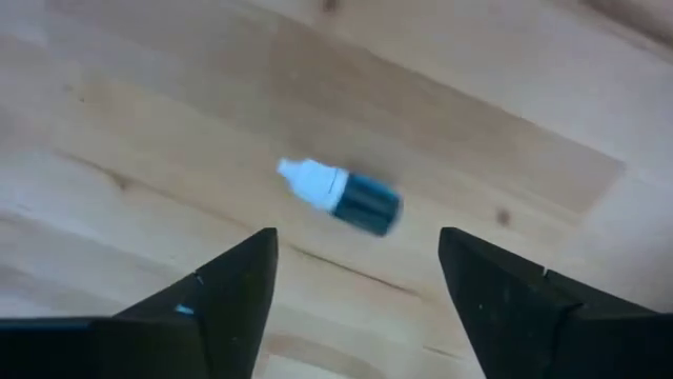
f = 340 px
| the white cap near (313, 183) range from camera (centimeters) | 13.7 |
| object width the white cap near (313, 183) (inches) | 0.7 |
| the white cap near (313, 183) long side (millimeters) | 29 |
